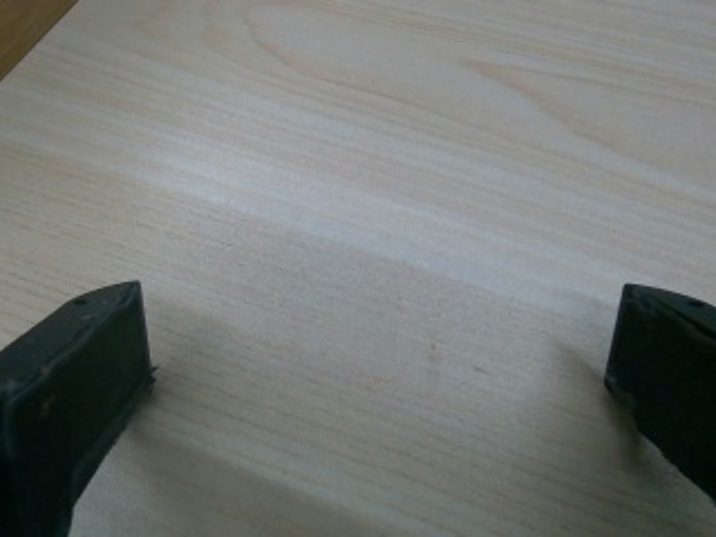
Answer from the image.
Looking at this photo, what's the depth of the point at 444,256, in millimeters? 114 mm.
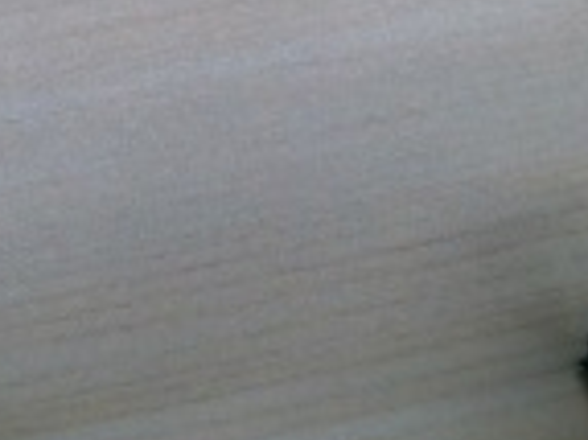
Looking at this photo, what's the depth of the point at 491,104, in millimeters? 121 mm.
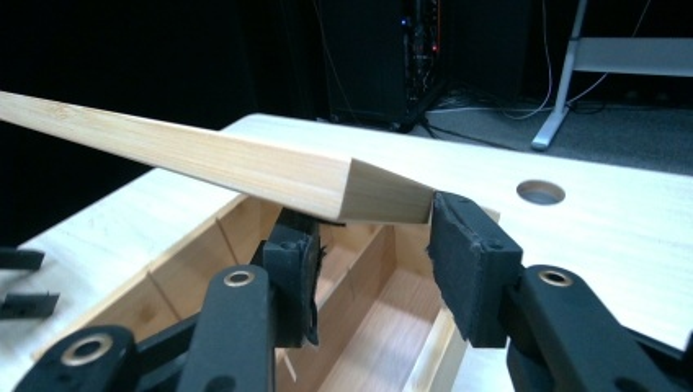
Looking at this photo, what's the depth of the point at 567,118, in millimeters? 1826 mm.
